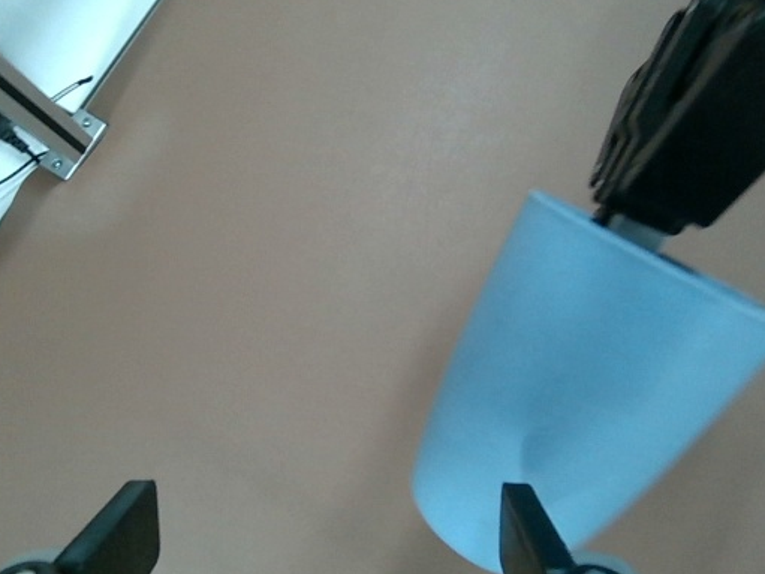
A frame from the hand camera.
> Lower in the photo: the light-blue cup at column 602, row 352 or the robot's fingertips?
the robot's fingertips
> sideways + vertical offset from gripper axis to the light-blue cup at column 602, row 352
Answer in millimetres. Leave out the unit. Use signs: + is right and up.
[+81, +45]
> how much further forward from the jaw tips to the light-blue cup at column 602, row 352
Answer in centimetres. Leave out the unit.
1.3
